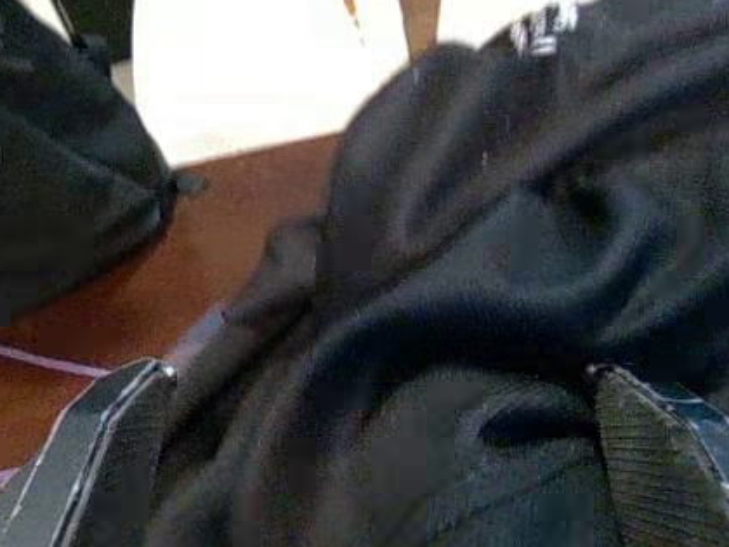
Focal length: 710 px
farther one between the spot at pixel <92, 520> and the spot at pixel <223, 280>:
The spot at pixel <223, 280>.
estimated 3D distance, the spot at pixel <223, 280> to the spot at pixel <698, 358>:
41.3 centimeters.
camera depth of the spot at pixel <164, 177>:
52.0 centimeters.
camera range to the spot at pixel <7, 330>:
50.8 centimeters.
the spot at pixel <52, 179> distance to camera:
42.9 centimeters.
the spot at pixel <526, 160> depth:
13.2 centimeters.
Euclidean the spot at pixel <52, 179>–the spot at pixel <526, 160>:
37.3 centimeters.
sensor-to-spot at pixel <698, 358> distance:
11.1 centimeters.
